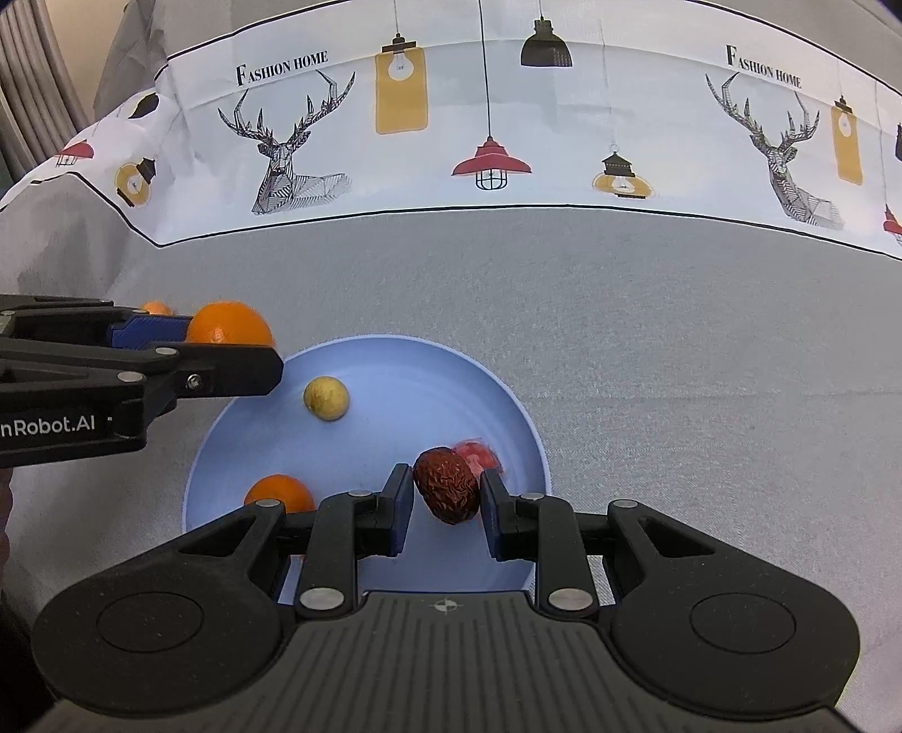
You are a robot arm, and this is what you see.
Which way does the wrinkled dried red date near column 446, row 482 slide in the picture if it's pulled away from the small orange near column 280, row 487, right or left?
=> right
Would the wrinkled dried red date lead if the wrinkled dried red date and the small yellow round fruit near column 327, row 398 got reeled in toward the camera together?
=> yes
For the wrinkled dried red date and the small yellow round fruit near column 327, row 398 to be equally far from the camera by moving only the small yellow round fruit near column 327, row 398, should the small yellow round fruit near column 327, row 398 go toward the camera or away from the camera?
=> toward the camera
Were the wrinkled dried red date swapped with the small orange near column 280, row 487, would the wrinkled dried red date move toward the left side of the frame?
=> yes
